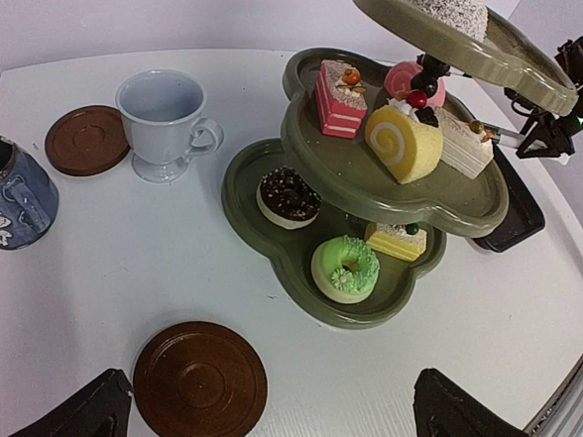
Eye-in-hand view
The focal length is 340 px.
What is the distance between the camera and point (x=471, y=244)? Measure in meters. 0.437 m from the camera.
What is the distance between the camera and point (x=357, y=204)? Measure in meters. 0.215 m from the camera.
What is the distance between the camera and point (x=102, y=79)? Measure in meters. 0.404 m from the camera.
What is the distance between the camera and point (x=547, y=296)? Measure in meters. 0.436 m from the camera.
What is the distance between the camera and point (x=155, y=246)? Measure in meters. 0.302 m from the camera.
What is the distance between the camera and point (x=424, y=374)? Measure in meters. 0.091 m from the camera.
